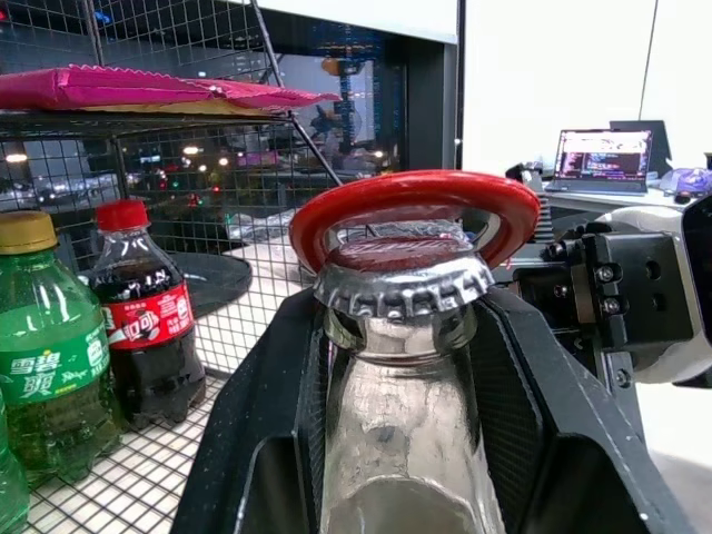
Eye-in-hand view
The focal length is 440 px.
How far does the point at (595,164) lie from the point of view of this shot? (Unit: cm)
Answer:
140.1 cm
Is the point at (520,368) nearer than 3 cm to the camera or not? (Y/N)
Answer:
N
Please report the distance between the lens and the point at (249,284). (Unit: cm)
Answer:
54.6 cm
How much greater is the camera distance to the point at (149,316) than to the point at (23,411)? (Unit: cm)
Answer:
4.5 cm
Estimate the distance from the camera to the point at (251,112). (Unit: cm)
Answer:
23.6 cm
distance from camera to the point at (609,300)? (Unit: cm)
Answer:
14.2 cm
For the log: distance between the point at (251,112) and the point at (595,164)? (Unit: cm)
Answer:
145.1 cm
